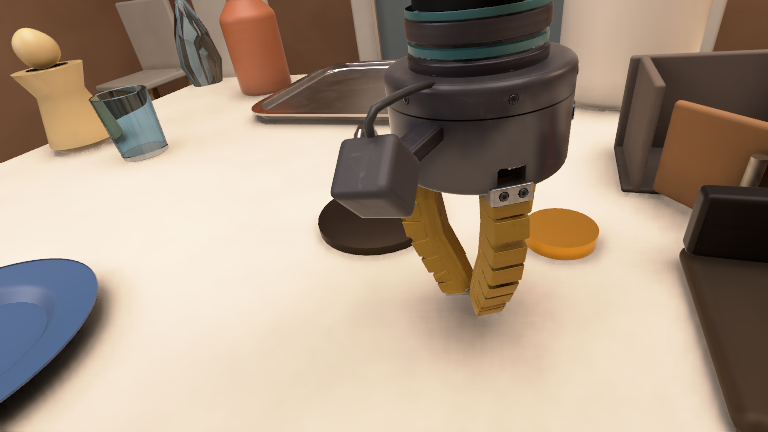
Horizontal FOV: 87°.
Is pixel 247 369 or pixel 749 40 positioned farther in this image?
pixel 749 40

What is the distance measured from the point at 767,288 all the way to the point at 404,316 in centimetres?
22.2

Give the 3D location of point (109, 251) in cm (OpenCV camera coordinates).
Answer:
(-27.4, 3.5, 40.7)

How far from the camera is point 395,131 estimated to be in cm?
19.4

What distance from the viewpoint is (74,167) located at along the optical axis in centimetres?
62.8

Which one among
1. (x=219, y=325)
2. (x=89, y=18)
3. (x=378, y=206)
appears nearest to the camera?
(x=378, y=206)

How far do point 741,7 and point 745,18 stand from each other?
0.229 ft

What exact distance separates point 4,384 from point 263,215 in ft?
0.758

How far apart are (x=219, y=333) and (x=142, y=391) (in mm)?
56

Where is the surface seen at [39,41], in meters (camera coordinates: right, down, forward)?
(-0.528, -0.267, 0.624)

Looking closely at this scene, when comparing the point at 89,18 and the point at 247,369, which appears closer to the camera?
the point at 247,369

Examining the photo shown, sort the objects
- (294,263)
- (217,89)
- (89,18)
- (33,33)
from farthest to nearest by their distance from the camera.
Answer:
(89,18), (217,89), (33,33), (294,263)

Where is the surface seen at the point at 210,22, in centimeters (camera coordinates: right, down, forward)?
(-84.5, -94.2, 198.2)

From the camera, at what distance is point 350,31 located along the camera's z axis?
323.1cm

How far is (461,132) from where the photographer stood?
166 millimetres

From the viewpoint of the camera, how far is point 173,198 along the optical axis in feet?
1.609

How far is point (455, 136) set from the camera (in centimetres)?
16.8

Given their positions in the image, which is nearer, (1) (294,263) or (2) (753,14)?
(1) (294,263)

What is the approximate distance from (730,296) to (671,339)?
4.5 cm

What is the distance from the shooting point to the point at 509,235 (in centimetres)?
18.8

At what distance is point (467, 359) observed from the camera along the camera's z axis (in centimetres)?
24.8

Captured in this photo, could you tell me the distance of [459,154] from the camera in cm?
17.2

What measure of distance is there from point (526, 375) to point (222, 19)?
0.821m
